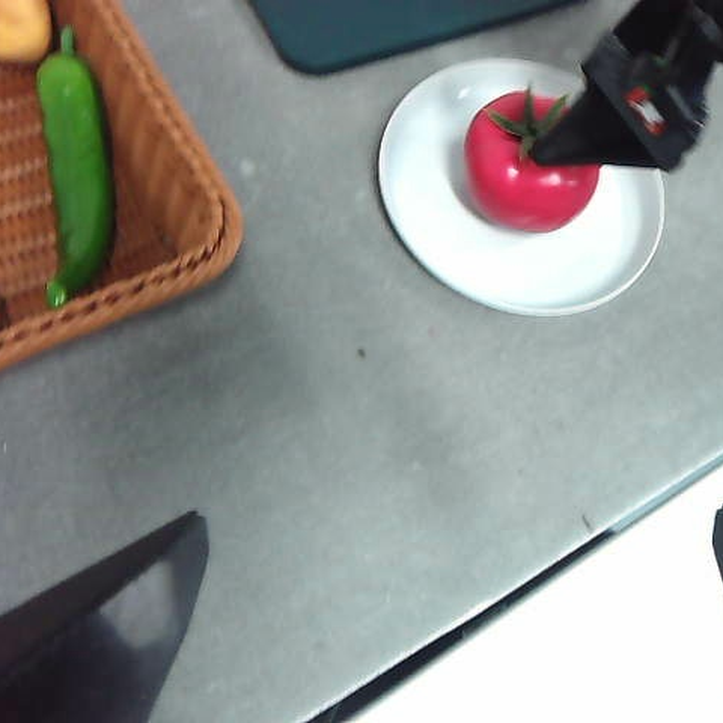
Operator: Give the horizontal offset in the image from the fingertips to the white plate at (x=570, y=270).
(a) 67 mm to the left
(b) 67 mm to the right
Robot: b
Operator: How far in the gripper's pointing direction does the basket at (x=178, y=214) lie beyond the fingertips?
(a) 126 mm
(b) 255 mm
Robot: b
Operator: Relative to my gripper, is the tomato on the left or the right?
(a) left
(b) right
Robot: b
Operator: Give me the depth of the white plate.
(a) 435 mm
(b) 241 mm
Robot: a
